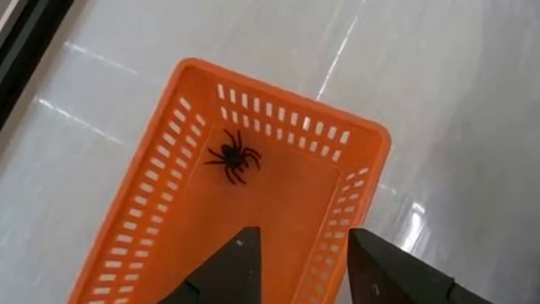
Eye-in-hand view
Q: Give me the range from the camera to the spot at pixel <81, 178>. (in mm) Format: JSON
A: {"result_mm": 268}
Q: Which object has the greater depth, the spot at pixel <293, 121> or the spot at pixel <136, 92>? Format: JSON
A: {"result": "spot at pixel <136, 92>"}
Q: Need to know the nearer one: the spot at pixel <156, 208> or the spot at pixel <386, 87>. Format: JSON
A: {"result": "spot at pixel <156, 208>"}
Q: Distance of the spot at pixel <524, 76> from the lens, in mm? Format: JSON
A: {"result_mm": 268}
